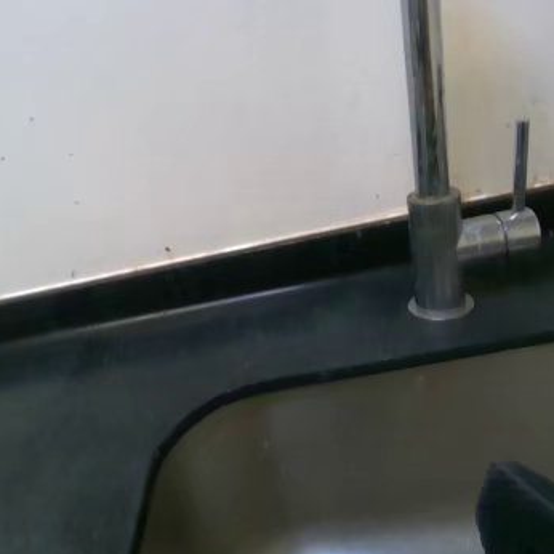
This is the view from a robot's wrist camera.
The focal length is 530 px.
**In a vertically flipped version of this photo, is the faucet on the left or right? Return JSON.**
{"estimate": "right"}

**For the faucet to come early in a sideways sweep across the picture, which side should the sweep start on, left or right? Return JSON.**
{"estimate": "right"}

